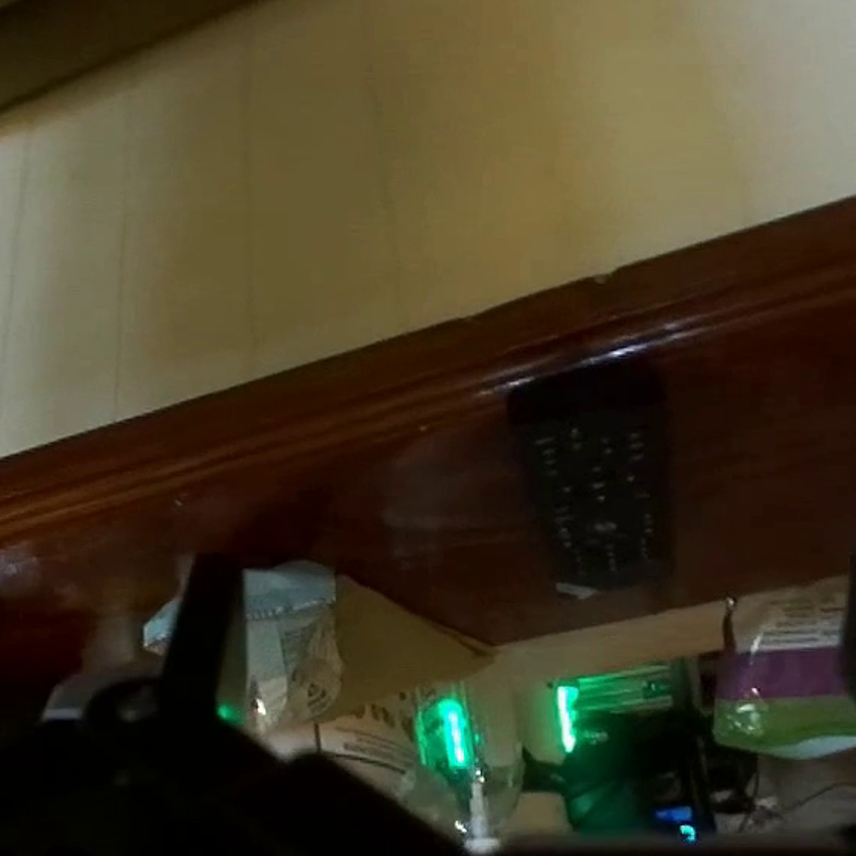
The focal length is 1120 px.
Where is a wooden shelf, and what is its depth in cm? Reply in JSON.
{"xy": [351, 504], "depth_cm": 48.7}
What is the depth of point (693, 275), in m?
0.393
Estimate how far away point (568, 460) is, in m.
0.436
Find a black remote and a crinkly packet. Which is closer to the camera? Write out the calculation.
Black remote: at (594, 482), depth ≈ 45.1 cm
Crinkly packet: at (295, 626), depth ≈ 49.8 cm
Depths: 45.1 < 49.8
Answer: black remote
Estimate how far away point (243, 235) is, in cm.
61.6
